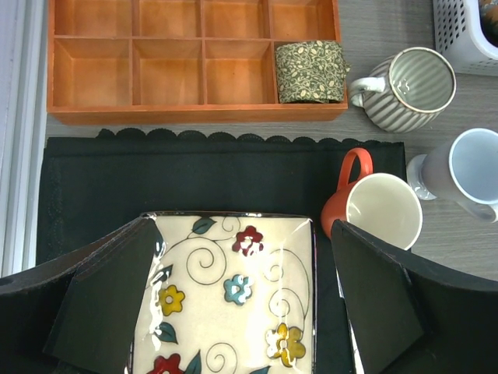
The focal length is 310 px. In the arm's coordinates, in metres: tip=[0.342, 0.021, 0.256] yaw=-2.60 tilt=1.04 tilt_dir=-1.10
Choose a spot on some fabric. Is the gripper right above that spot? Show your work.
Fabric: at (312, 68)
Where the gripper would land: (222, 233)
Offset right in the picture ≈ 0.097 m
Offset up in the picture ≈ 0.182 m
Picture right, in the arm's axes = (cos(yaw), sin(yaw)) = (cos(-2.60), sin(-2.60)) = (-0.857, -0.516)
Picture up, in the arm's axes = (-sin(yaw), cos(yaw)) = (0.516, -0.857)
Move = offset right × picture right + offset up × picture up = 0.097 × (-0.857, -0.516) + 0.182 × (0.516, -0.857) = (0.011, -0.206) m
New position = tip + move = (0.342, 0.021) + (0.011, -0.206) = (0.353, -0.185) m
Length of the move = √(0.011² + (-0.206)²) = 0.206 m
Lined up (within 0.02 m)? 0.206 ≥ 0.02, so no
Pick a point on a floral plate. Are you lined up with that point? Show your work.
Floral plate: at (227, 308)
Where the gripper would land: (222, 233)
Offset right in the picture ≈ 0.006 m
Offset up in the picture ≈ -0.087 m
Picture right, in the arm's axes = (cos(yaw), sin(yaw)) = (cos(-2.60), sin(-2.60)) = (-0.857, -0.516)
Picture up, in the arm's axes = (-sin(yaw), cos(yaw)) = (0.516, -0.857)
Move = offset right × picture right + offset up × picture up = 0.006 × (-0.857, -0.516) + (-0.087) × (0.516, -0.857) = (-0.050, 0.071) m
New position = tip + move = (0.342, 0.021) + (-0.050, 0.071) = (0.292, 0.092) m
Length of the move = √((-0.050)² + 0.071²) = 0.087 m
Lined up (within 0.02 m)? 0.087 ≥ 0.02, so no
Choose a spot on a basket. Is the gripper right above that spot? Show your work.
Basket: at (462, 43)
Where the gripper would land: (222, 233)
Offset right in the picture ≈ 0.297 m
Offset up in the picture ≈ 0.234 m
Picture right, in the arm's axes = (cos(yaw), sin(yaw)) = (cos(-2.60), sin(-2.60)) = (-0.857, -0.516)
Picture up, in the arm's axes = (-sin(yaw), cos(yaw)) = (0.516, -0.857)
Move = offset right × picture right + offset up × picture up = 0.297 × (-0.857, -0.516) + 0.234 × (0.516, -0.857) = (-0.134, -0.354) m
New position = tip + move = (0.342, 0.021) + (-0.134, -0.354) = (0.208, -0.333) m
Length of the move = √((-0.134)² + (-0.354)²) = 0.379 m
Lined up (within 0.02 m)? 0.379 ≥ 0.02, so no
